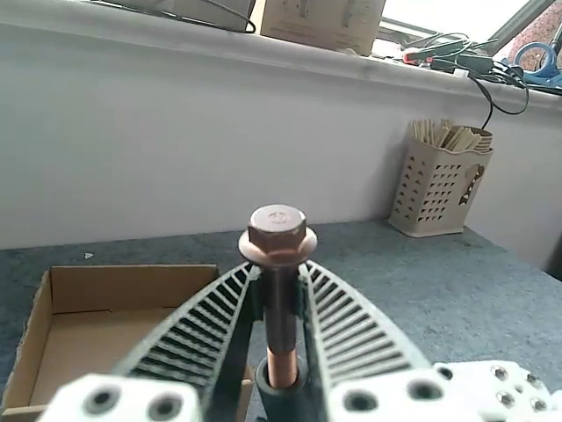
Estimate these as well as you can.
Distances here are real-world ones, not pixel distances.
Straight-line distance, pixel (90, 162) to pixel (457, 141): 25 in.
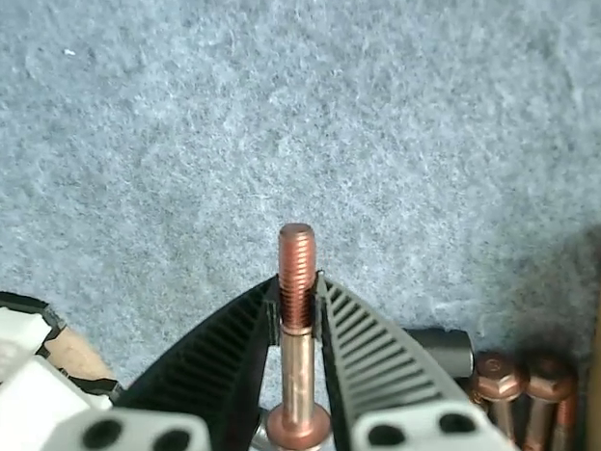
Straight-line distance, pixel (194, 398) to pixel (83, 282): 5 in.
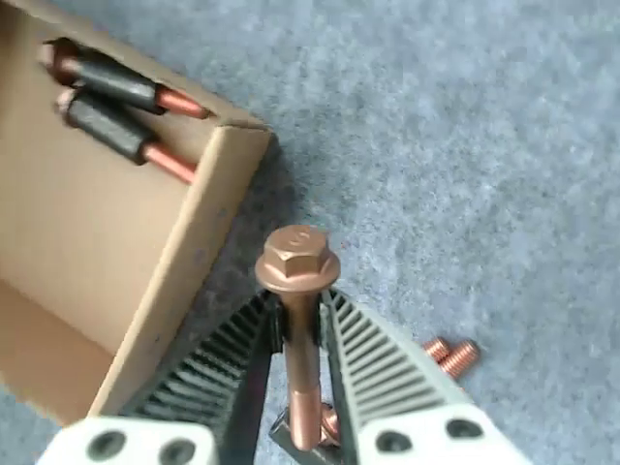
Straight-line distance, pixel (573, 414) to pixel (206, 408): 7 in.
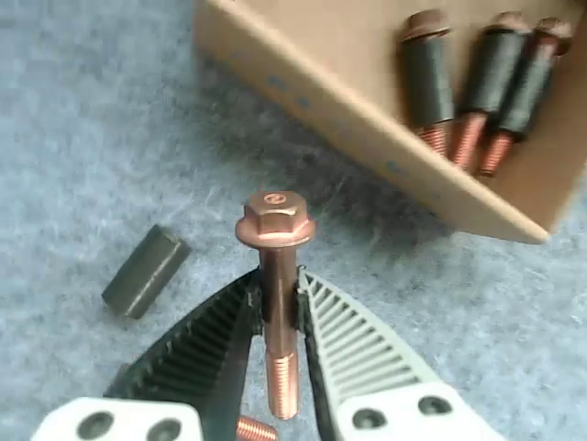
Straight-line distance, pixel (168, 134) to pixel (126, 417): 5 in.
